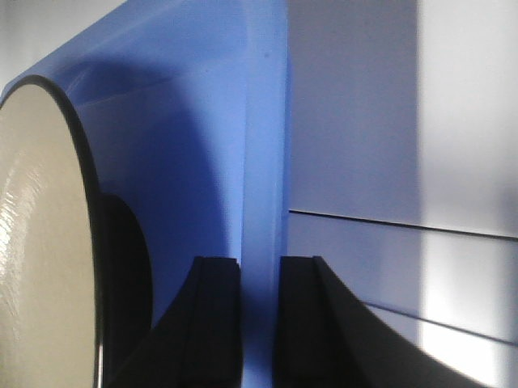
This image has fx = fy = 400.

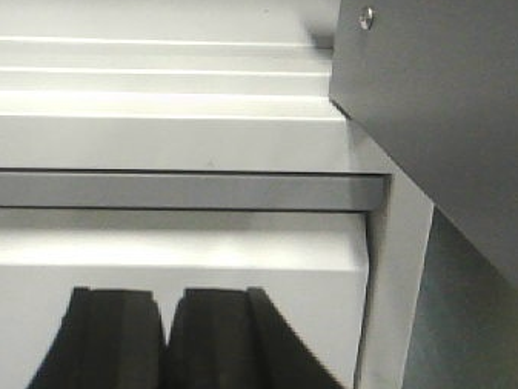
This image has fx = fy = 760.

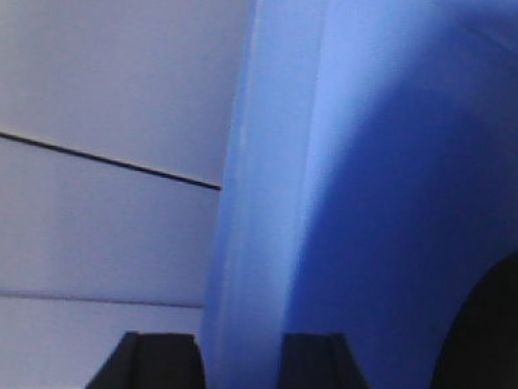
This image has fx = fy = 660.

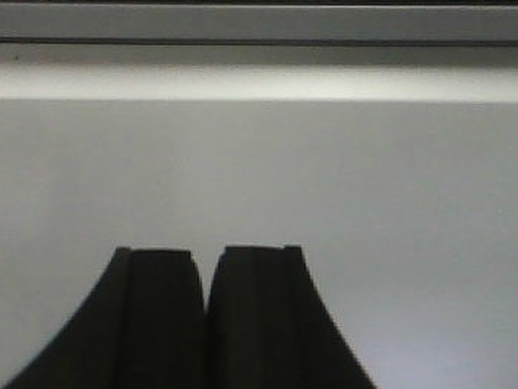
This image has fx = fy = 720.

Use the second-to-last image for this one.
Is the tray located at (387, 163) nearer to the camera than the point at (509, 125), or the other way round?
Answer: the tray located at (387, 163)
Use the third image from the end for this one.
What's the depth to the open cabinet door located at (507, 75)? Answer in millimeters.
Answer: about 199 mm
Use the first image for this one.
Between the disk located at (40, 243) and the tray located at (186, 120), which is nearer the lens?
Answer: the tray
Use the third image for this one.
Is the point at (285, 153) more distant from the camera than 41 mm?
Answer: yes
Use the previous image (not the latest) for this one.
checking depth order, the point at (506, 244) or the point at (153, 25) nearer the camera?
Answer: the point at (153, 25)
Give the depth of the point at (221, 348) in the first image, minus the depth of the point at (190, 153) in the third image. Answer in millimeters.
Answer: -134 mm
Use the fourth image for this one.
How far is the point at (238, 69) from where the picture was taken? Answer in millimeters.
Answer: about 300 mm
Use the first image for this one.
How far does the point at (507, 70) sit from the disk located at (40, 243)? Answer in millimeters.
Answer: about 233 mm
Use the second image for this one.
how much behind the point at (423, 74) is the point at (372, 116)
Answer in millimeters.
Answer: about 37 mm
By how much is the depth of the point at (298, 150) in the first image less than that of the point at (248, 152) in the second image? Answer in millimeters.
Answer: 91 mm
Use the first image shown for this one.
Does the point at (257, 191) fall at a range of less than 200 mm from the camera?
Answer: yes
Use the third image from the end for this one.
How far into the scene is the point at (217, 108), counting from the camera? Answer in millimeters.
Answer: about 300 mm
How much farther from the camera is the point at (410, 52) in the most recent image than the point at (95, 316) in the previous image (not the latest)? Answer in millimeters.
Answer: 112 mm
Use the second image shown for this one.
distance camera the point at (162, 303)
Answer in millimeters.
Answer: about 319 mm
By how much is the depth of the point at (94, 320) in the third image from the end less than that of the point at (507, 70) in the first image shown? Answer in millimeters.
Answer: 45 mm
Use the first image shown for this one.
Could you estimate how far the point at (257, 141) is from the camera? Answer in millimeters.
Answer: about 102 mm
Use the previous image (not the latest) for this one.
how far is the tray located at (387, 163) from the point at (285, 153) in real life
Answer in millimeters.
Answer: about 90 mm
